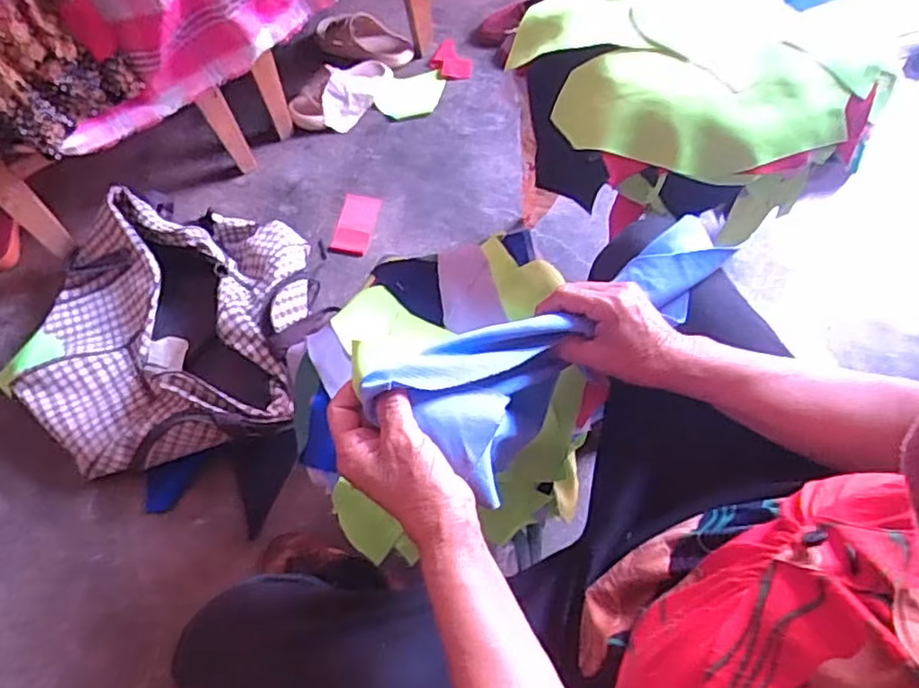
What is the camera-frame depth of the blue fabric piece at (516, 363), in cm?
51.9
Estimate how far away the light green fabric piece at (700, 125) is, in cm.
65.1
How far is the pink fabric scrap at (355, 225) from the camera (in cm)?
120.9
